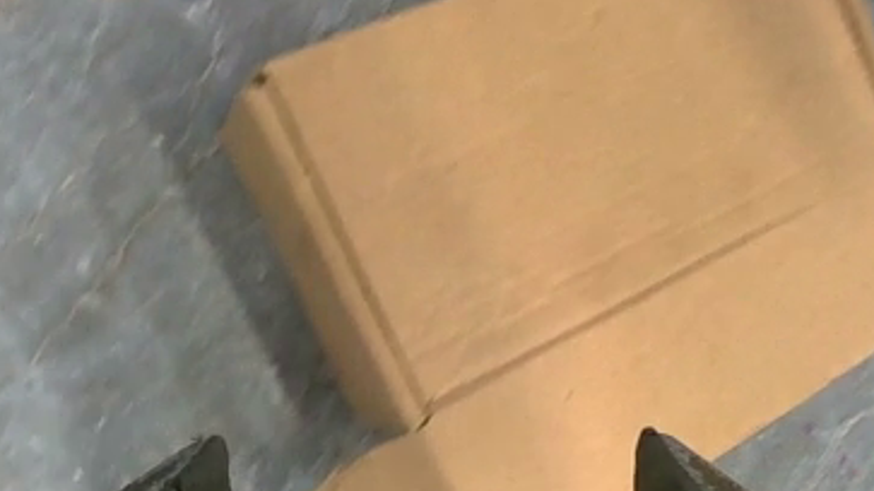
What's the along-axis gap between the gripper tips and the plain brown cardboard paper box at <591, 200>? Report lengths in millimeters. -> approx. 104 millimeters
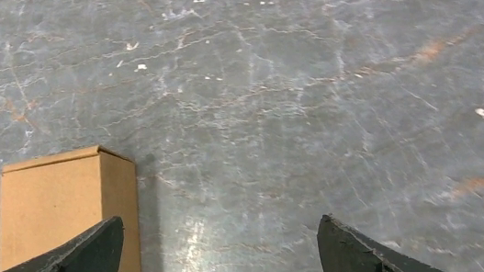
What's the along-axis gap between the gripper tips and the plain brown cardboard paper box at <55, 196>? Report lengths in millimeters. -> approx. 80 millimeters
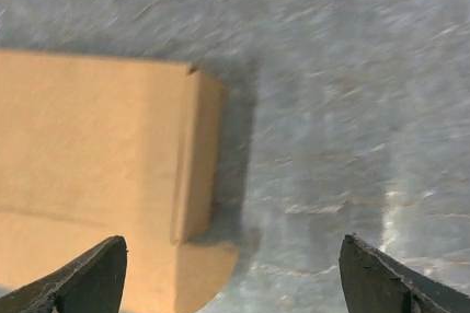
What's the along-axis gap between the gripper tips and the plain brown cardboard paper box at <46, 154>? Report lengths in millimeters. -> approx. 90 millimeters
